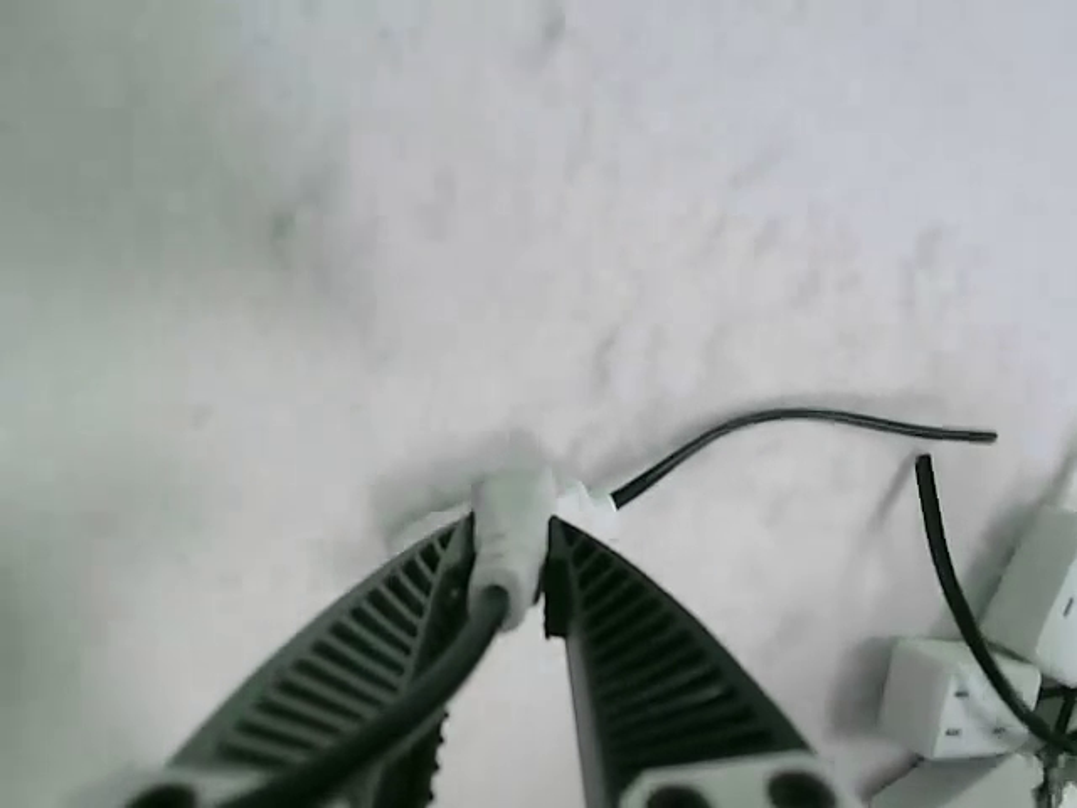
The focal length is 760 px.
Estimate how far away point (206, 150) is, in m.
0.179
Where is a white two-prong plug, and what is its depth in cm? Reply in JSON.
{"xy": [510, 514], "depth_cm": 12.6}
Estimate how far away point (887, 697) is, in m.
0.239
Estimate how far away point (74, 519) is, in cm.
17.5
